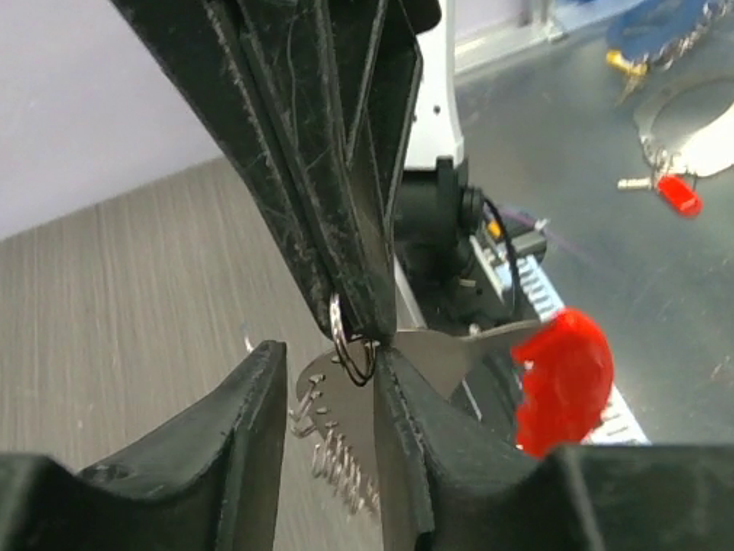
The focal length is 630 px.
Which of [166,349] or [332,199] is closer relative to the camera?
[332,199]

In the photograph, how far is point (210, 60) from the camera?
0.379 feet

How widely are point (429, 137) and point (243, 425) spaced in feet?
1.31

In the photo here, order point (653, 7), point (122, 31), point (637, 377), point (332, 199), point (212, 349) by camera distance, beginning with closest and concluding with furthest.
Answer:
point (332, 199)
point (637, 377)
point (212, 349)
point (122, 31)
point (653, 7)

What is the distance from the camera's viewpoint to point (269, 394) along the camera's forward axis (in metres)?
0.12

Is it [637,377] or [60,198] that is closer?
[637,377]

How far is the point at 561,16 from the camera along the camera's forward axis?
2.599 ft

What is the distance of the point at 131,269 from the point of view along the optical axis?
685mm

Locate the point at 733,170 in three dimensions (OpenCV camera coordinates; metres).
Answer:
(0.347, -0.099, 0.611)

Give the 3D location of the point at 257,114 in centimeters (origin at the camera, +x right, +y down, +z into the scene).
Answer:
(-2.1, -3.0, 11.8)

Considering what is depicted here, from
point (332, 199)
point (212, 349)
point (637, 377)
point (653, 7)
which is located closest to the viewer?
point (332, 199)

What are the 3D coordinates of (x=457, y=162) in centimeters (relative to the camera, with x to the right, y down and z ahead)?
(6.7, -8.5, 47.8)

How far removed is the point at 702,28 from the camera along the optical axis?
0.73 meters

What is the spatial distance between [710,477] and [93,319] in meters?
0.69

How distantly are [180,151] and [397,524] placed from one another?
74.5 cm

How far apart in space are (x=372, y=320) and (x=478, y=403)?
16.33 inches

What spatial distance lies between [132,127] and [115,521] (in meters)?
0.76

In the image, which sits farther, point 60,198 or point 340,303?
point 60,198

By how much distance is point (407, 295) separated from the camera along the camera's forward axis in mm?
583

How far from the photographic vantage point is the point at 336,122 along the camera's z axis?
119 millimetres

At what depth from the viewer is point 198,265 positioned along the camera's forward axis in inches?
26.42

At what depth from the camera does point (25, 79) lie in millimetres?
648
